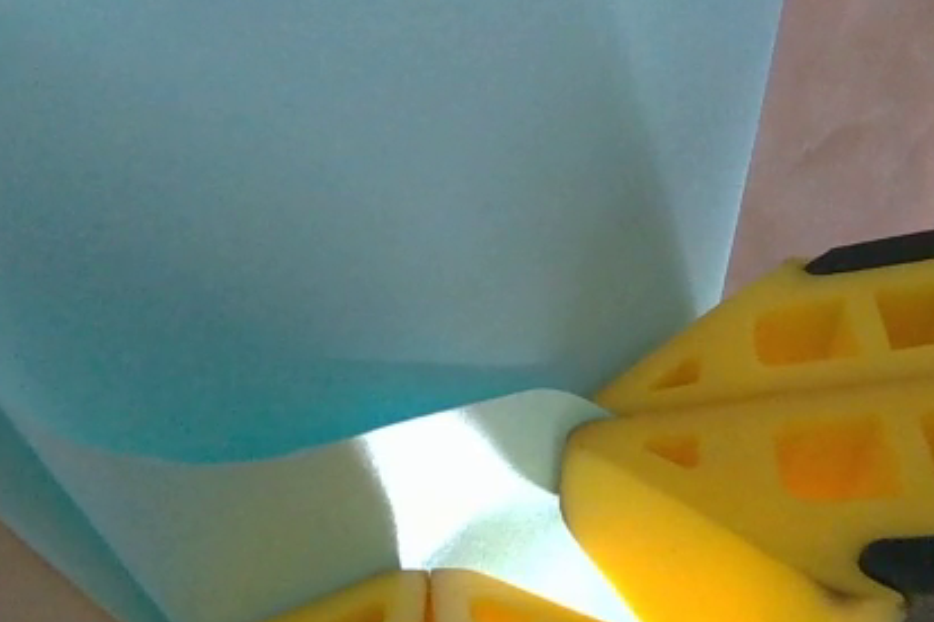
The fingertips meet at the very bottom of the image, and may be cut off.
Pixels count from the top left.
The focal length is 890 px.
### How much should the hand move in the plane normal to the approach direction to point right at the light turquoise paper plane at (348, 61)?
0.007 m left and 0.056 m up

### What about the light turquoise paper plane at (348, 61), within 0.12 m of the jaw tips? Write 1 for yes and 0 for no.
1

